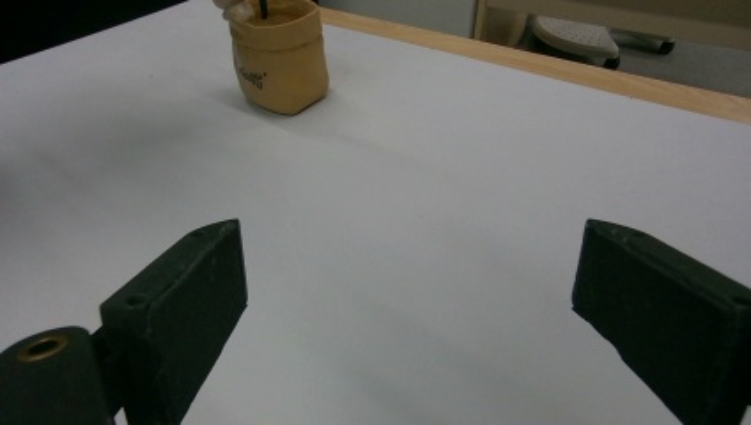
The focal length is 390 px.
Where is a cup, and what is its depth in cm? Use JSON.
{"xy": [275, 61], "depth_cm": 30.4}
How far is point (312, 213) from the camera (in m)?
0.25
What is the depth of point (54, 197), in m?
0.28
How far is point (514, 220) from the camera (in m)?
0.24
